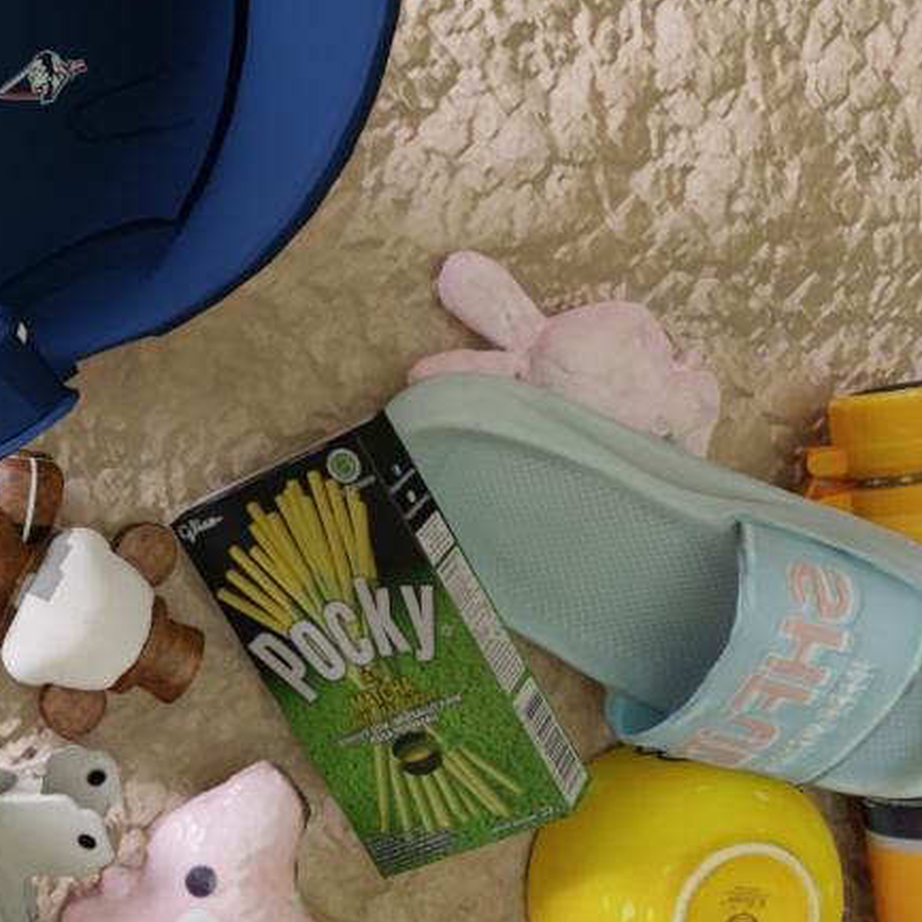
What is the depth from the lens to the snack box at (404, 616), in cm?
66.6
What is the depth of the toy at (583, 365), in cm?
69.1
